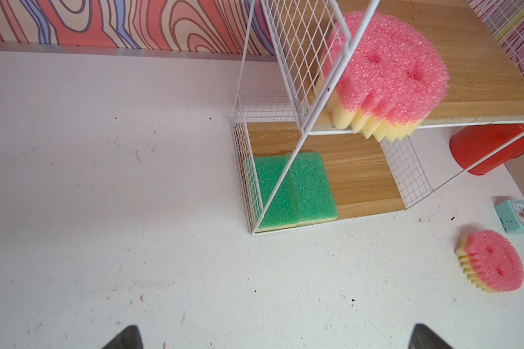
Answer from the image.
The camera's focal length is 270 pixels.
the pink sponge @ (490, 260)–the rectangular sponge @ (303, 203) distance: 13.4 in
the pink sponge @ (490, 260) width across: 4.0 in
